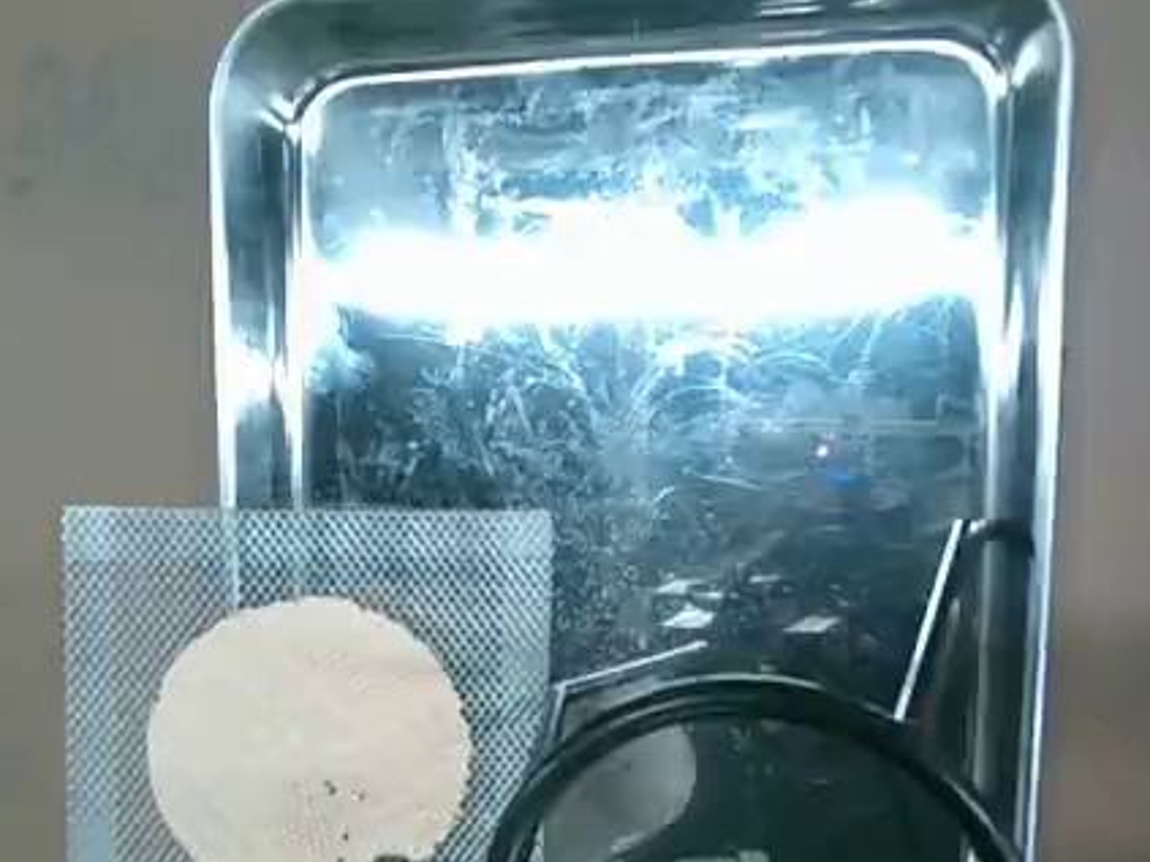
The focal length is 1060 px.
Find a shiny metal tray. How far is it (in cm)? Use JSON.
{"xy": [664, 251], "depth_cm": 26.2}
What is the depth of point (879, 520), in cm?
25.8
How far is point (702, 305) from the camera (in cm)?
26.1
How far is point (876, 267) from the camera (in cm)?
25.1
